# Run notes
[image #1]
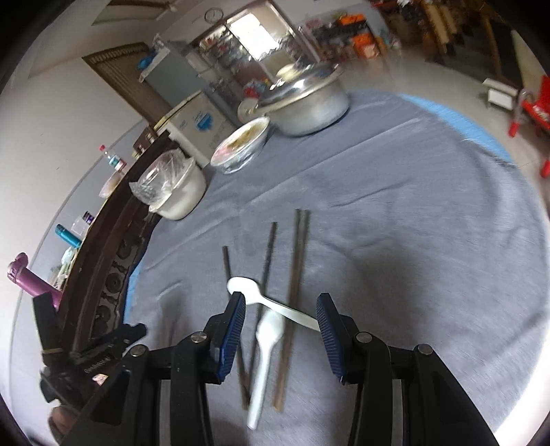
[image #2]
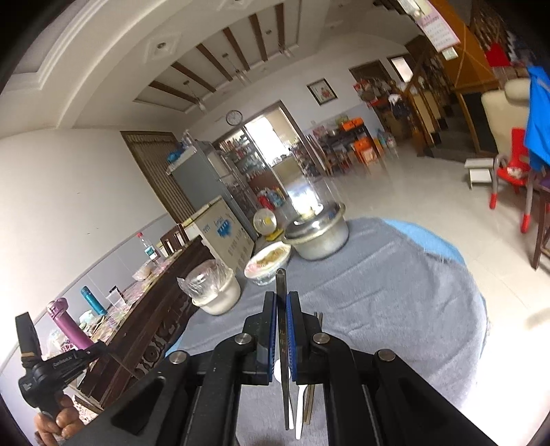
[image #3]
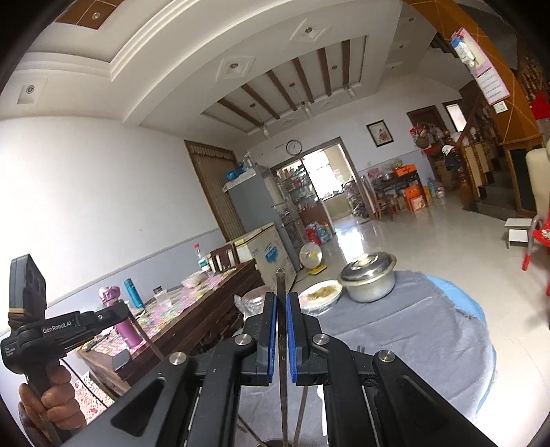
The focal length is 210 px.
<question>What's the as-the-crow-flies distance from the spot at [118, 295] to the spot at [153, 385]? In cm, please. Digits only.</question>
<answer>73.1</answer>
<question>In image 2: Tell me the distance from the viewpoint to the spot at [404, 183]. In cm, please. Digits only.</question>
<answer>207.8</answer>
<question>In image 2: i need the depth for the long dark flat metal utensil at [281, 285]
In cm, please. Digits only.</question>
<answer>12.7</answer>
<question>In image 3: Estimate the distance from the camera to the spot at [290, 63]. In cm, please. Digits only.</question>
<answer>209.5</answer>
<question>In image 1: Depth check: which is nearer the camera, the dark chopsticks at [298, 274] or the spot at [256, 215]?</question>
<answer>dark chopsticks at [298, 274]</answer>
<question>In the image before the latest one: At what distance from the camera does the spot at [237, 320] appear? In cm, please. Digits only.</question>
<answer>58.4</answer>
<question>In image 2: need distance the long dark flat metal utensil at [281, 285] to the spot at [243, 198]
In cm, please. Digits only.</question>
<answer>348.2</answer>
